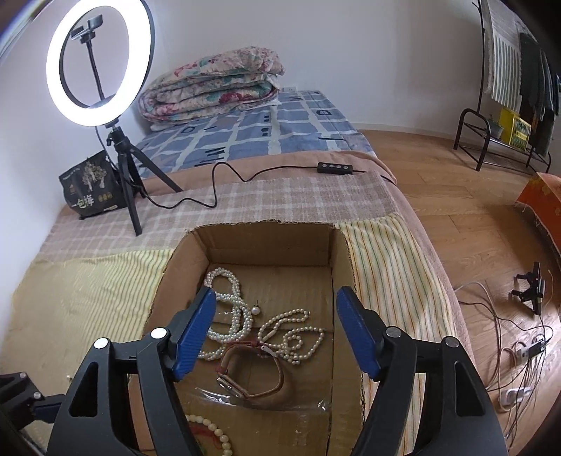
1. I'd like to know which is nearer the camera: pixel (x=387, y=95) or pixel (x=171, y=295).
Pixel (x=171, y=295).
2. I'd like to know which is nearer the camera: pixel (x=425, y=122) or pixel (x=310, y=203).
Pixel (x=310, y=203).
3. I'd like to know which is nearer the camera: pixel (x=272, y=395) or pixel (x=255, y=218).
Pixel (x=272, y=395).
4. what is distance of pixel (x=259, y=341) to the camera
19 cm.
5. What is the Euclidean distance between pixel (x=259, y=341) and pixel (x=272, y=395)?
6 cm.
